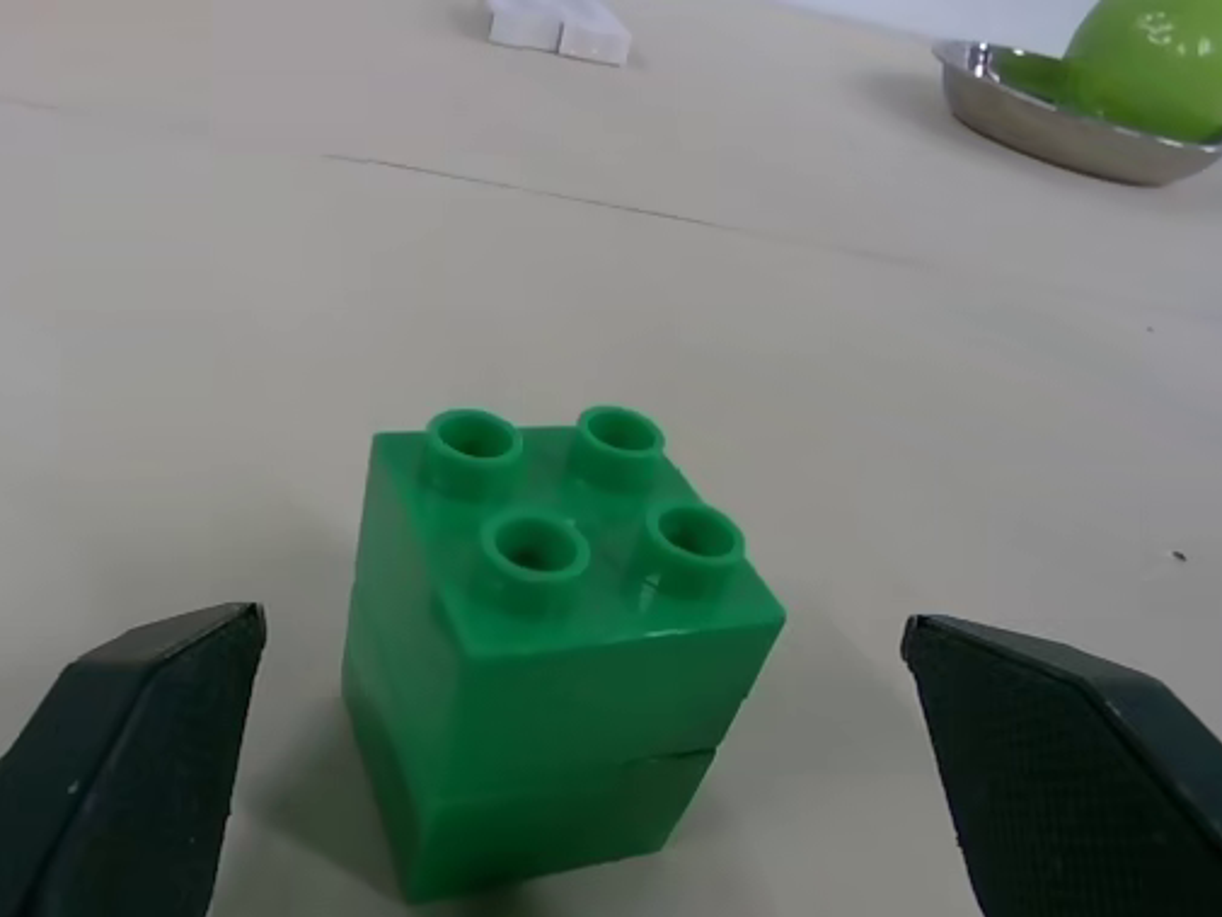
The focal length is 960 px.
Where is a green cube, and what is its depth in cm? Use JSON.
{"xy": [560, 656], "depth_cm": 8.2}
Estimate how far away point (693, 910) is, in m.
0.106
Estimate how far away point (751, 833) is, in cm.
11.4
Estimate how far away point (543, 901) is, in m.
0.106
